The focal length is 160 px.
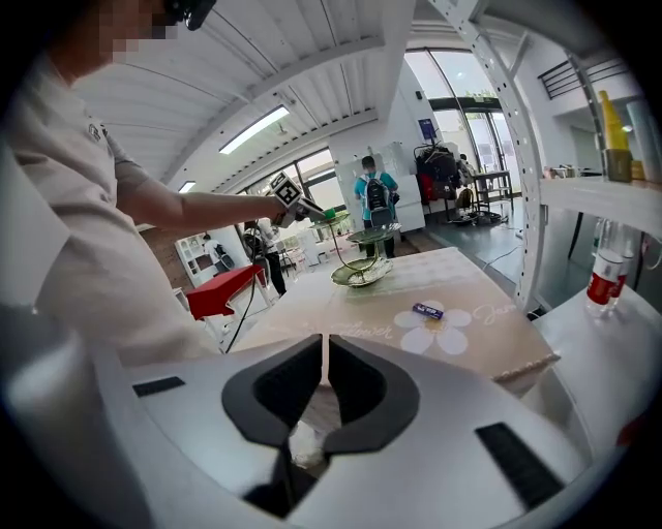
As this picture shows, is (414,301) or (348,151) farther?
(348,151)

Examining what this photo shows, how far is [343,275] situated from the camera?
0.654m

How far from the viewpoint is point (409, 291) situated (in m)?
0.449

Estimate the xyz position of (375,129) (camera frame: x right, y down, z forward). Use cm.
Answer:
(99.5, -275.9, 266.7)

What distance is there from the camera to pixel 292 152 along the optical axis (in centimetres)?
325.0

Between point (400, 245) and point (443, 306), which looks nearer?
point (443, 306)

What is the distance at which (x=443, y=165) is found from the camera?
211.4 cm

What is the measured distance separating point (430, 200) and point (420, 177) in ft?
1.666

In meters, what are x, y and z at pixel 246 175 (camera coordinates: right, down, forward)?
(-2.155, -2.240, 3.550)

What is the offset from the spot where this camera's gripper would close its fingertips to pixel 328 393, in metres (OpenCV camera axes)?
(0.006, 0.211, 0.150)

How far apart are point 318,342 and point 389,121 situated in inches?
160.56

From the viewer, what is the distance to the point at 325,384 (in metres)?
0.259

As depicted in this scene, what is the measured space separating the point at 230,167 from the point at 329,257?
3.330m

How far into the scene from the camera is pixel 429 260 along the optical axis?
0.573 m

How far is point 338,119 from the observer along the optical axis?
269.4 centimetres

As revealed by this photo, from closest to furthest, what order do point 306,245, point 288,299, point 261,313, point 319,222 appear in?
point 319,222, point 288,299, point 261,313, point 306,245

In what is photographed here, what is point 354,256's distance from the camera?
3.192 m

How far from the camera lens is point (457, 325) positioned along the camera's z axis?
0.885ft

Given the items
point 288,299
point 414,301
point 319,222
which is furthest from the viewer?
point 288,299

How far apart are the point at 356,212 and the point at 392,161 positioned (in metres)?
1.244

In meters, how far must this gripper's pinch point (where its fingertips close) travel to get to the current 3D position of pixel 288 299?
0.610

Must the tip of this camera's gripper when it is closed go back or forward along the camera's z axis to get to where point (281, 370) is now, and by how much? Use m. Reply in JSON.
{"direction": "back", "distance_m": 0.041}

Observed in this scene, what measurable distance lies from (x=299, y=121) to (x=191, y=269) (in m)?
4.532

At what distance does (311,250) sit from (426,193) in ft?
9.004

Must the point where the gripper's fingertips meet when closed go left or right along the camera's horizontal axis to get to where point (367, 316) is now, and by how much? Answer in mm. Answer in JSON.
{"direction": "right", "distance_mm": 115}

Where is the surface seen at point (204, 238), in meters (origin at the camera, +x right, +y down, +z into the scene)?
(-3.713, -0.659, 3.938)

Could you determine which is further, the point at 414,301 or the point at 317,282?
the point at 317,282
